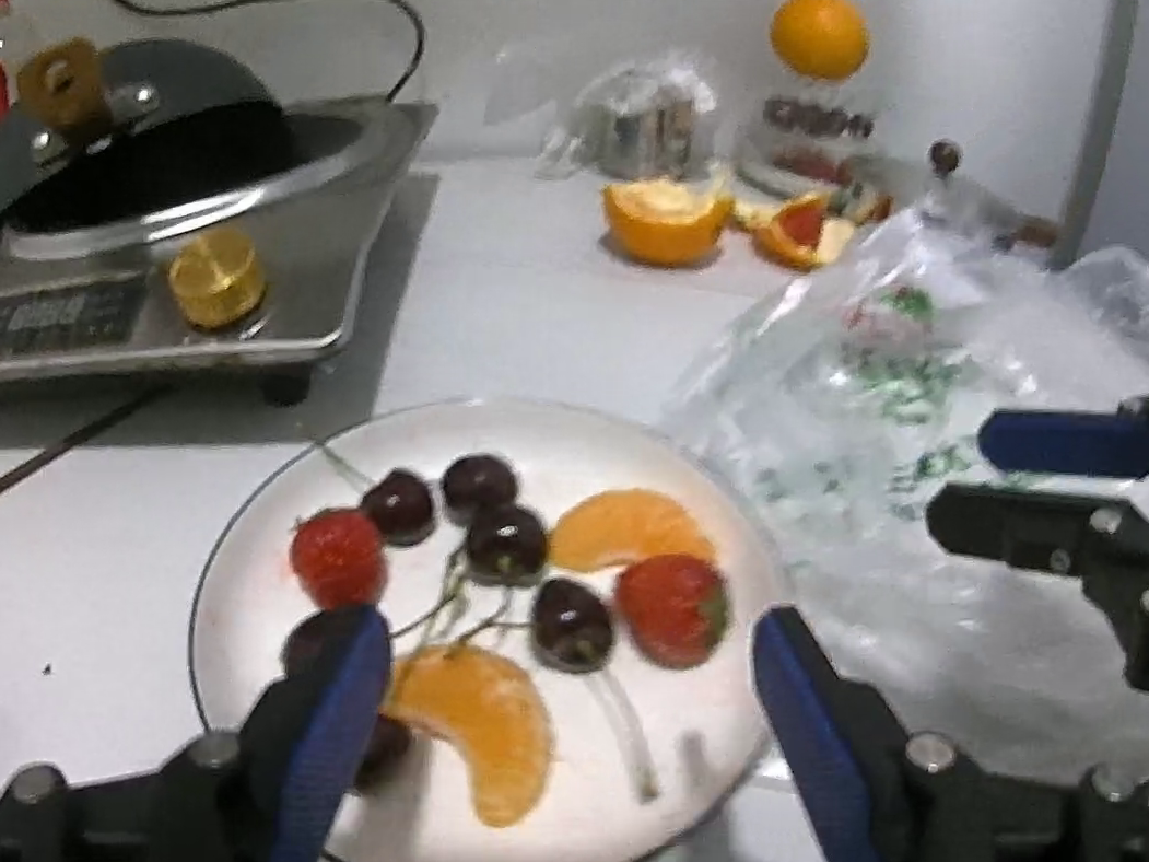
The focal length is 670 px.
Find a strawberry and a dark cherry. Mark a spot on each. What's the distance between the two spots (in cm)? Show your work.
Strawberry: at (670, 600), depth ≈ 19.1 cm
Dark cherry: at (476, 480), depth ≈ 23.3 cm
Difference in the image plane ≈ 7.0 cm
Depth difference = 23.3 - 19.1 = 4.2 cm
Distance = sqrt(difference in the image plane^2 + depth difference^2) = sqrt(7.0^2 + 4.2^2) = 8.2 cm
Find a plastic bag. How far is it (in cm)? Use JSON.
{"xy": [846, 397], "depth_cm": 33.2}
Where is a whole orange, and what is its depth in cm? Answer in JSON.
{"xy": [817, 26], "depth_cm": 48.6}
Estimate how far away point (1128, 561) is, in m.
0.094
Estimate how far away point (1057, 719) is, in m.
0.185
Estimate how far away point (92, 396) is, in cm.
30.9
